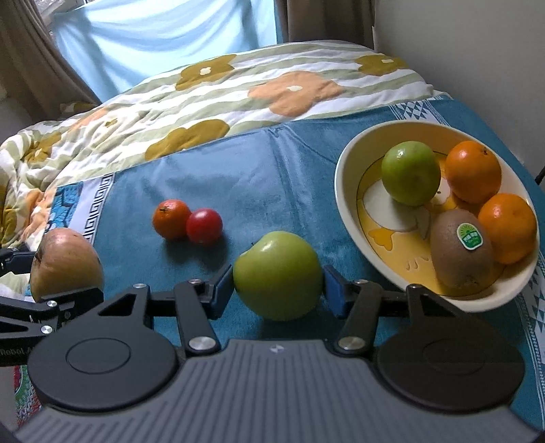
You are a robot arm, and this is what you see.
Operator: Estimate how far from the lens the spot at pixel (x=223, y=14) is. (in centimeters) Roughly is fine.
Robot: roughly 108 cm
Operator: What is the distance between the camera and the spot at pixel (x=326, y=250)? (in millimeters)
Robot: roughly 190 mm
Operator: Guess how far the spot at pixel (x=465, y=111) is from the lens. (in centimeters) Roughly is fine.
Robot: roughly 28 cm
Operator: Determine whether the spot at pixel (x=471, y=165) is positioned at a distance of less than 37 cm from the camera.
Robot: yes
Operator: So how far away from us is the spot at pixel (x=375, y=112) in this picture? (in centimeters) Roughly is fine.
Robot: roughly 30 cm
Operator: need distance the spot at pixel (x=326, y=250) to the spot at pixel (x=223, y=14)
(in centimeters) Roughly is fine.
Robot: roughly 146 cm
